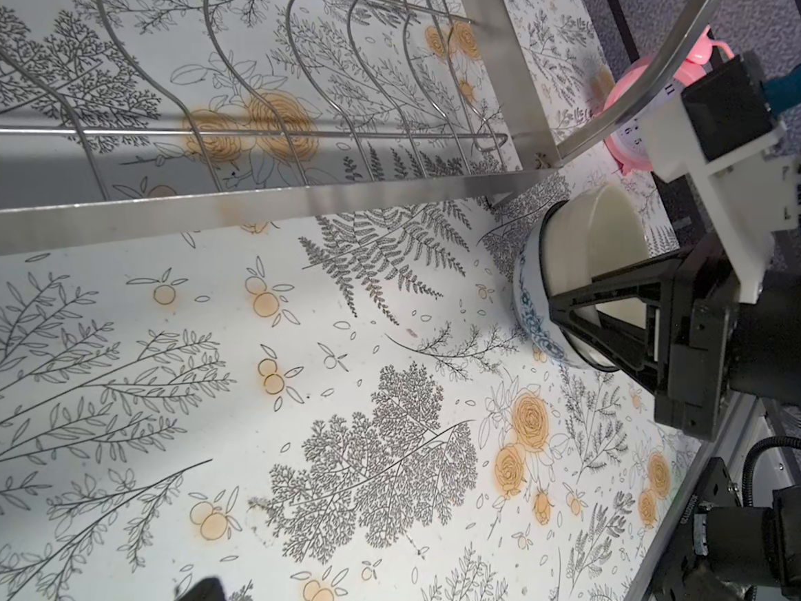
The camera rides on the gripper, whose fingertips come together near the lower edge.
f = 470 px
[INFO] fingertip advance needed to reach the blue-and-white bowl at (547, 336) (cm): 20.8
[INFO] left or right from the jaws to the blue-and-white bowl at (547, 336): right
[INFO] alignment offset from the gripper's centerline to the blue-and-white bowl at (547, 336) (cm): right: 6.4, then down: 5.1
